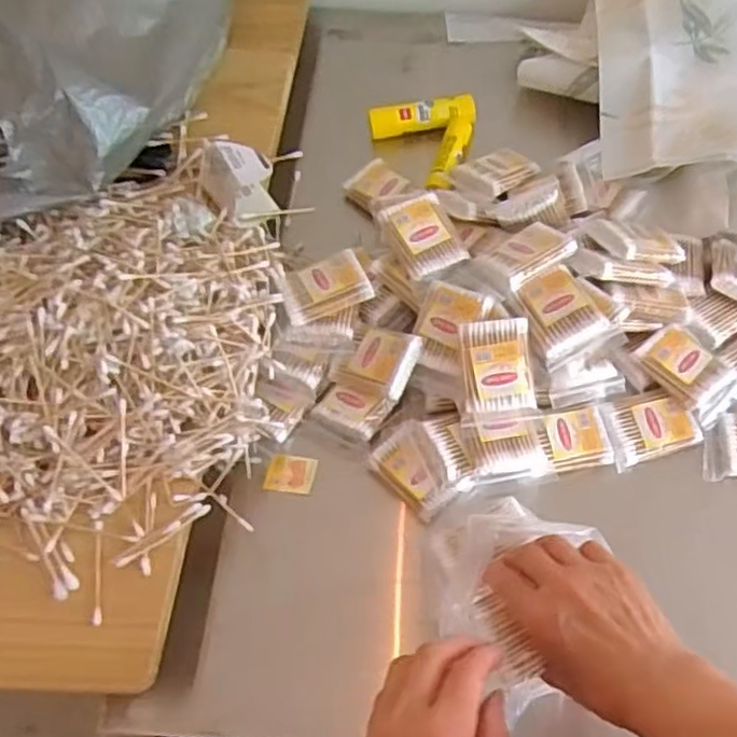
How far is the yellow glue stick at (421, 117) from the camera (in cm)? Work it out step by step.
Edge pixels: (368, 125), (476, 107)
Physical size ≈ 11.4 cm
Size in pixels = √((476 − 368)² + (125 − 107)²) = 109 px
Focal length ≈ 730 px
Depth = focal length × physical size / size in pixels = 730 × 11.4 / 109 = 76.3 cm
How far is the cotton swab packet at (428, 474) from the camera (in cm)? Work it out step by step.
Edge pixels: (376, 474), (458, 415)
Physical size ≈ 8.2 cm
Size in pixels = √((458 − 376)² + (474 − 415)²) = 101 px
Depth = focal length × physical size / size in pixels = 730 × 8.2 / 101 = 59.3 cm
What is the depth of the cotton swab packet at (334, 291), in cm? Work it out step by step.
Edge pixels: (284, 305), (366, 271)
Physical size ≈ 7.5 cm
Size in pixels = √((366 − 284)² + (305 − 271)²) = 89 px
Depth = focal length × physical size / size in pixels = 730 × 7.5 / 89 = 61.5 cm
